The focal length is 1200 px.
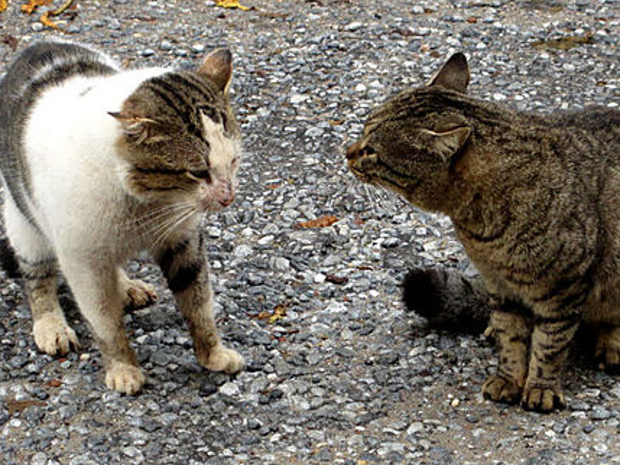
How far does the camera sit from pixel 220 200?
4218mm

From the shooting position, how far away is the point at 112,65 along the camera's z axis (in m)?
5.14

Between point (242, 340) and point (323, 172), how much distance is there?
1.43 m

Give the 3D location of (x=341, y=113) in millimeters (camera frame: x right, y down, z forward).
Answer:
(176, -650, 6633)

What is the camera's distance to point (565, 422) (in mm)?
4391

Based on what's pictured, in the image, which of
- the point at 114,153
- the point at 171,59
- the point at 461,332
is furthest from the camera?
the point at 171,59

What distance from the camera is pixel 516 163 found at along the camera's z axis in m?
4.28

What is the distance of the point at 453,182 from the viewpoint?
428 cm

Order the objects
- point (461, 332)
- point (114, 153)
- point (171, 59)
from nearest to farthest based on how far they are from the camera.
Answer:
point (114, 153) < point (461, 332) < point (171, 59)

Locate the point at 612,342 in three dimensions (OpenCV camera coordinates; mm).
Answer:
(1184, 432, 4657)

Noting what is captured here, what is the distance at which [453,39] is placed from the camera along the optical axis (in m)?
7.23

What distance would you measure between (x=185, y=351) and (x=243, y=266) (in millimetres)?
669

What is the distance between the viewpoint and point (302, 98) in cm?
679

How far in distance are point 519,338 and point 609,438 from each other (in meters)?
0.51

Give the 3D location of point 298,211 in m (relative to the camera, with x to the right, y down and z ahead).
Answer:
(-0.06, -0.10, 5.90)

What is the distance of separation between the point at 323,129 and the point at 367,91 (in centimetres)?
42

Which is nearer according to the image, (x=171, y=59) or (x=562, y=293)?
(x=562, y=293)

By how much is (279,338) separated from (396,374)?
0.56m

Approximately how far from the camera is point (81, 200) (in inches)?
169

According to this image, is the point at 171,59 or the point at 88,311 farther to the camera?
the point at 171,59

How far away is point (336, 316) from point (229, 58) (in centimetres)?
122

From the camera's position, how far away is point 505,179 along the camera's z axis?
426cm

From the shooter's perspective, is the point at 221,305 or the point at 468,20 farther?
the point at 468,20
